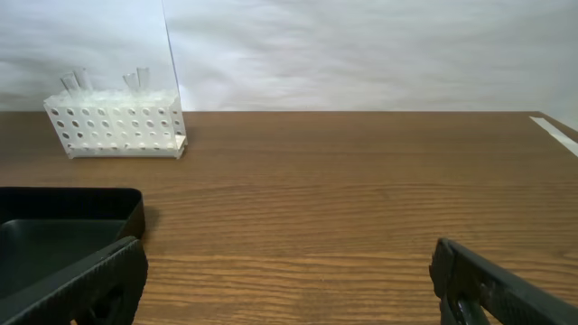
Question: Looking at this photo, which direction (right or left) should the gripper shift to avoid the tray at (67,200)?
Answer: right

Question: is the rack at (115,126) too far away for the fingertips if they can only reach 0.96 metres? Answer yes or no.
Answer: no

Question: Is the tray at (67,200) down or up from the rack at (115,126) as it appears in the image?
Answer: down

